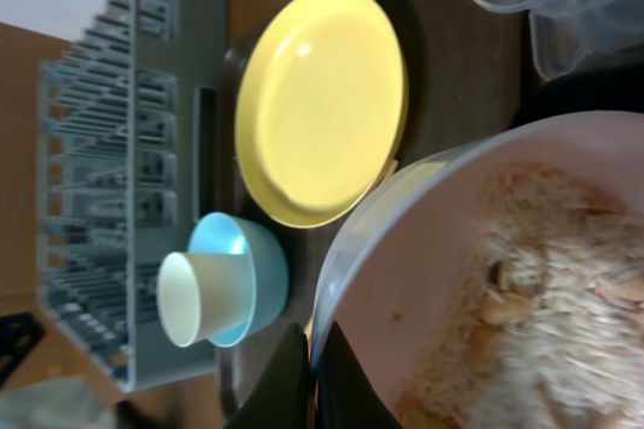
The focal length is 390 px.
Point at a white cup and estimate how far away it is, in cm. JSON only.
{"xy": [204, 279], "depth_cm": 30.0}
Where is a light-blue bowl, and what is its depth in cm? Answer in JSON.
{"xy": [225, 234], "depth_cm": 38.4}
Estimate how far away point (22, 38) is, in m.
0.850
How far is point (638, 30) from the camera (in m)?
0.167
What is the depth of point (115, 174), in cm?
65.1
